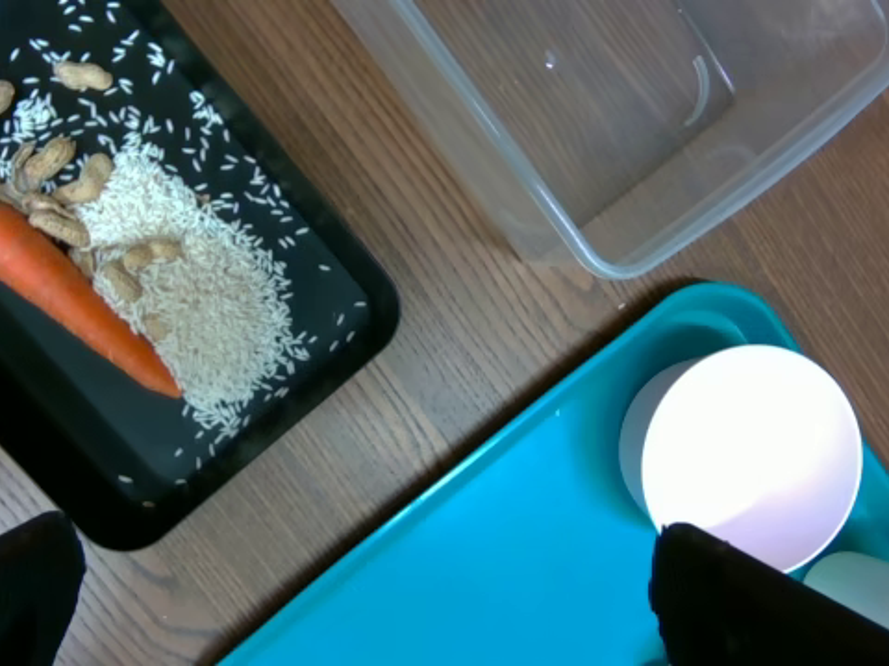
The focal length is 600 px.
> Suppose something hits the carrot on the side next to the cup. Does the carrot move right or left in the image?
left
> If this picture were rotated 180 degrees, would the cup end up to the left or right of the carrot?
left
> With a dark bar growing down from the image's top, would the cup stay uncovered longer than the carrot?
yes
